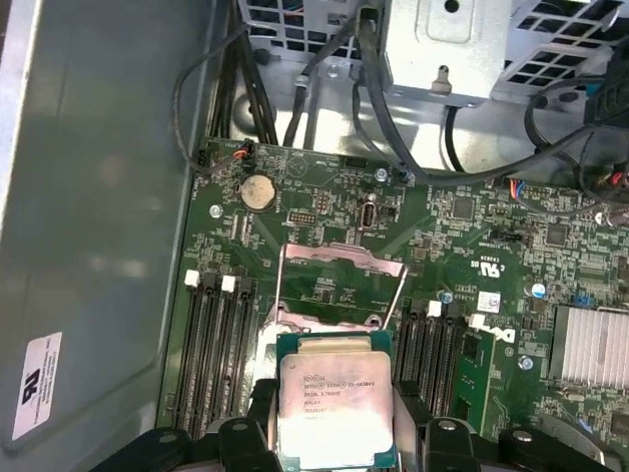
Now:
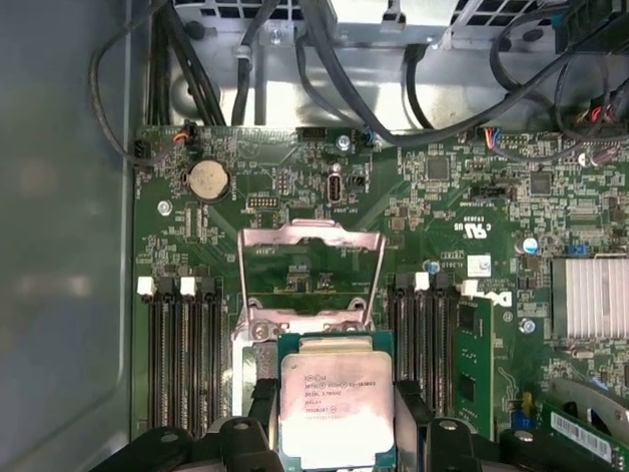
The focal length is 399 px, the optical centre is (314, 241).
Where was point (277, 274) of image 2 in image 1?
[306, 283]
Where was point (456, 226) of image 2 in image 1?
[472, 263]
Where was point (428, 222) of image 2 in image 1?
[447, 256]
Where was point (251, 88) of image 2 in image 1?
[305, 113]
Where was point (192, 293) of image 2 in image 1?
[231, 290]
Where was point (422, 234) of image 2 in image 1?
[440, 266]
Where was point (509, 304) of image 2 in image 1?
[511, 340]
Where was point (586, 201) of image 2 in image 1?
[597, 257]
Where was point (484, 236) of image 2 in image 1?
[497, 275]
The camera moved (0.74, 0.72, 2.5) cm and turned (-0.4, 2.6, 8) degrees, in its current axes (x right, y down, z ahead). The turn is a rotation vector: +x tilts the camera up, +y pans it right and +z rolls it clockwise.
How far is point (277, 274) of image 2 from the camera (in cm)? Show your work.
Match in image 1: (306, 283)
Lens distortion: small
Without the rotation = (306, 283) rotated by (0.4, -2.6, -8) degrees = (294, 282)
Parallax in x = 294 − 277 = 17 px
Pixels from centre = 294 − 314 = -20 px
Depth = (focal length × move right − pixels from centre × move ahead) ÷ parallax = (399 × 0.74 − (-20) × 2.5) ÷ 17 = (295.26 − (-50)) ÷ 17 = 345.26 ÷ 17 = 20.3 cm
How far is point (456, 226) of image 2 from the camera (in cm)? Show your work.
Match in image 1: (472, 263)
Lens distortion: small
Without the rotation = (472, 263) rotated by (0.4, -2.6, -8) degrees = (453, 239)
Parallax in y = 239 − 226 = 13 px
Pixels from centre = 239 − 241 = -2 px
Depth = (focal length × move down − pixels from centre × move ahead) ÷ parallax = (399 × 0.72 − (-2) × 2.5) ÷ 13 = (287.28 − (-5)) ÷ 13 = 292.28 ÷ 13 = 22.5 cm
